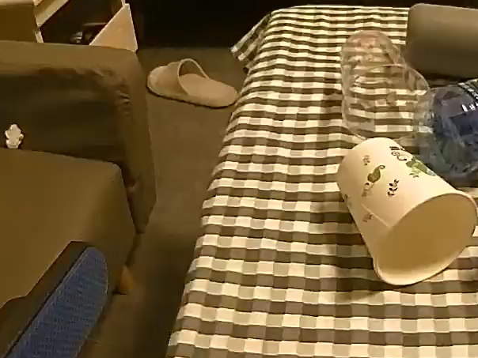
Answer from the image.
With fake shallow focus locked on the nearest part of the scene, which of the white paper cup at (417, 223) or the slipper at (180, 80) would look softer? the slipper
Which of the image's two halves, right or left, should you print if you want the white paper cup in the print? right
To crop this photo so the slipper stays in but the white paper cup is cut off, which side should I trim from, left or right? right
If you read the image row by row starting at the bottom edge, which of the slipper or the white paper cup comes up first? the white paper cup
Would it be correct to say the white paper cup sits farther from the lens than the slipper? no
